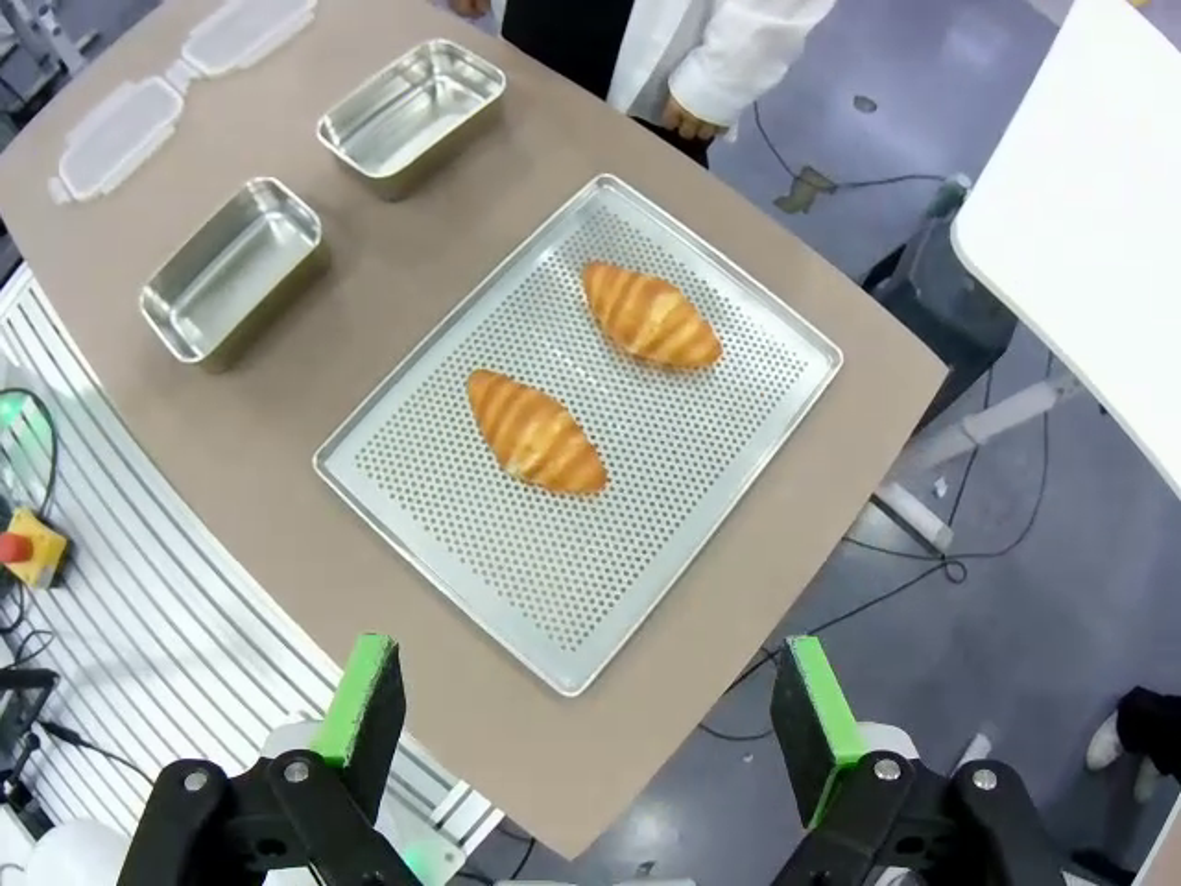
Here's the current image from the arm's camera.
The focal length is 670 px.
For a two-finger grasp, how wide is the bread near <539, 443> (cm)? It's about 7.0 cm across.
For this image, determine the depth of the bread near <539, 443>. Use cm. Its depth is about 53.7 cm.
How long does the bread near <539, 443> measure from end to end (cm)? It comes to about 12.9 cm.
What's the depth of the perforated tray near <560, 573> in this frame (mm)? Depth: 558 mm.
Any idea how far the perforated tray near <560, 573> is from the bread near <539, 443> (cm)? My estimate is 11.1 cm.
